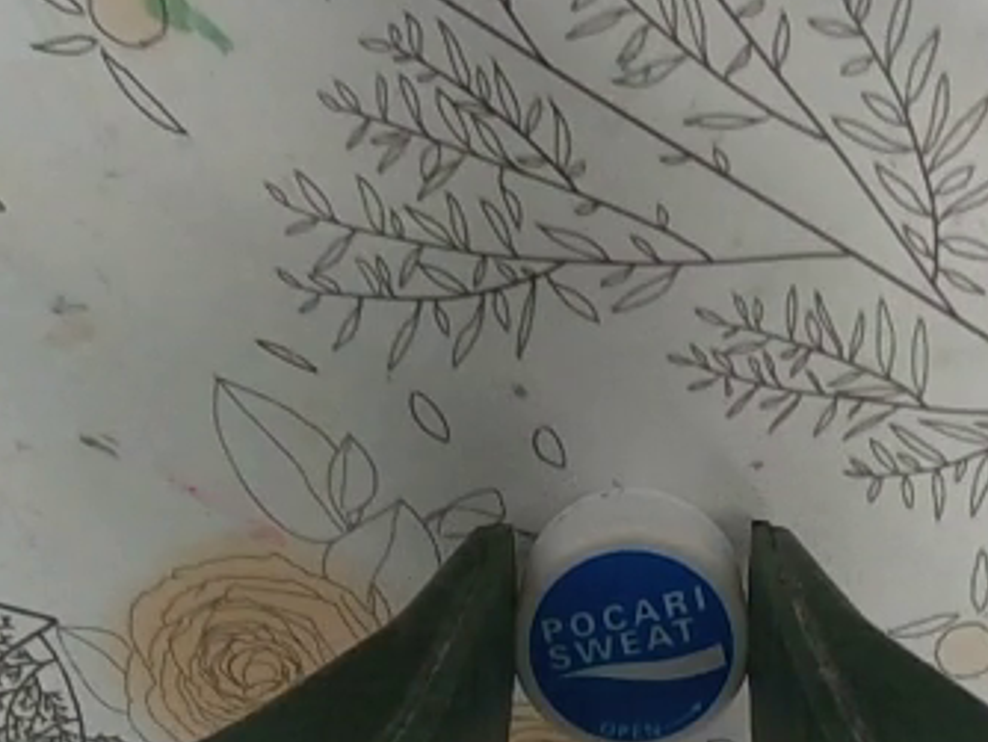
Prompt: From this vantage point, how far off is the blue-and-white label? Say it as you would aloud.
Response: Fourteen centimetres

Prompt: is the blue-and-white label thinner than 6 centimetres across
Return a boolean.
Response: True

